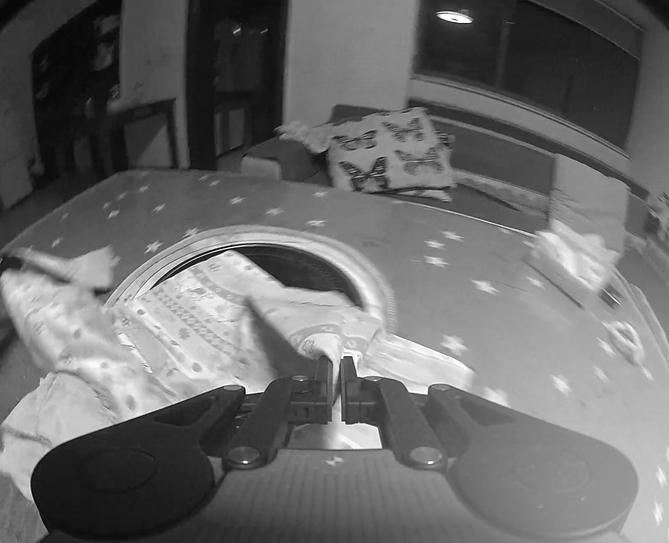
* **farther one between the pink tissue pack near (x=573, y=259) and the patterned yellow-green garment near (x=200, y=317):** The pink tissue pack
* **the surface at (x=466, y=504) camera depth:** 1.6 inches
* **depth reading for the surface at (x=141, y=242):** 14.9 inches
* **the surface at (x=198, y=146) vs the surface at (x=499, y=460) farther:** The surface at (x=198, y=146)
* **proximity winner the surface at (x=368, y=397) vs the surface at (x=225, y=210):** The surface at (x=368, y=397)
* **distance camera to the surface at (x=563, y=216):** 54.5 inches
